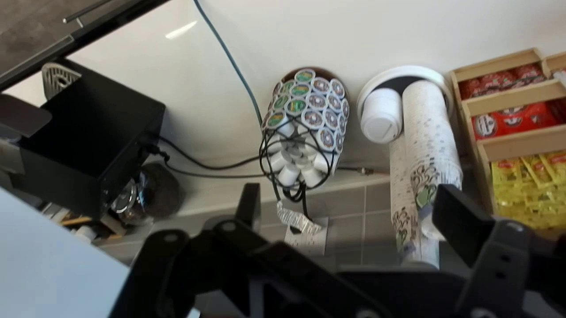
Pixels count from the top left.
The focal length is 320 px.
The estimated depth of pixel (266, 18) from the camera is 73.3 centimetres.
Seen from the camera, pixel (297, 152) lies at a depth of 75.6 centimetres.
The distance of pixel (445, 278) from pixel (297, 152) is about 66.6 centimetres.
